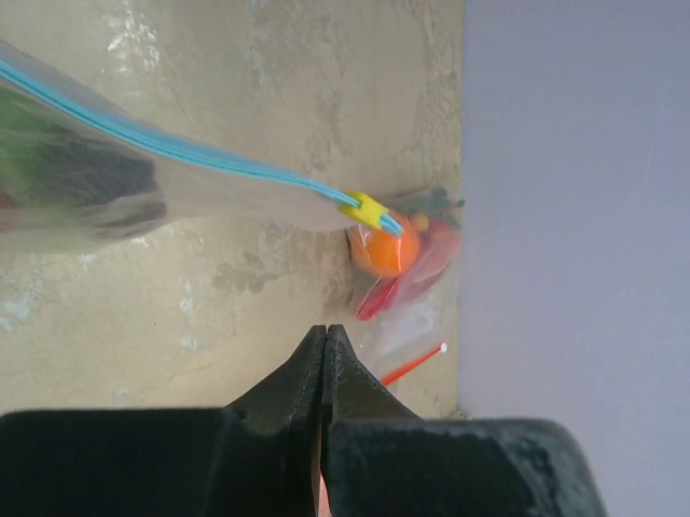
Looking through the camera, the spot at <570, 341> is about 626 mm away.
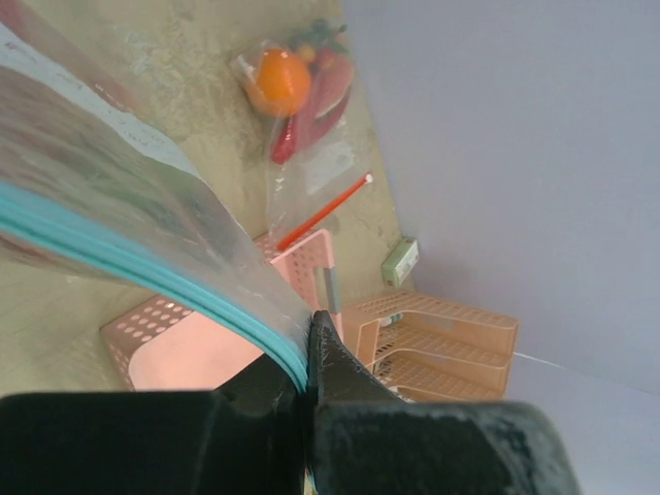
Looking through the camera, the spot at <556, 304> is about 838 mm away.
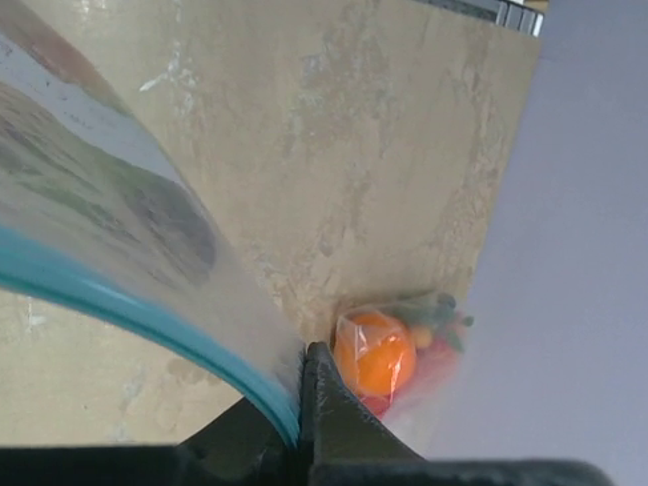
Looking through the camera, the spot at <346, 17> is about 374 mm away.
